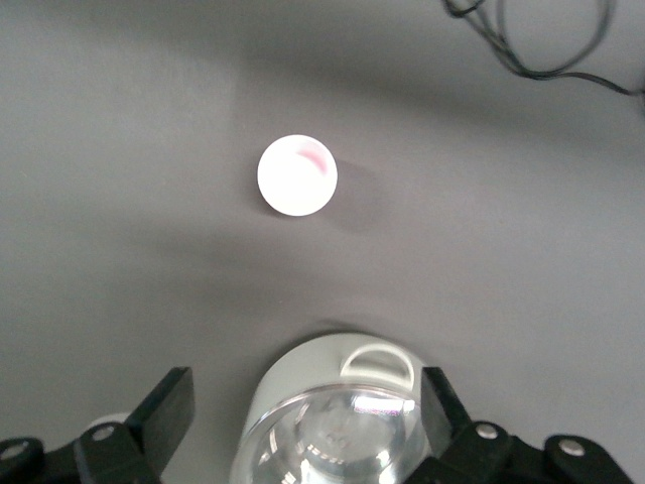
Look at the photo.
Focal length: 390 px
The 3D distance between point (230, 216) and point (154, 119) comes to 14.0 centimetres.
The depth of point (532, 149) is 44.6 centimetres.
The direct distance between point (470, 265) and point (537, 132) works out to 17.0 centimetres.
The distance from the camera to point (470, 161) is 45.0 centimetres.
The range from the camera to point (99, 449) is 9.9 centimetres.
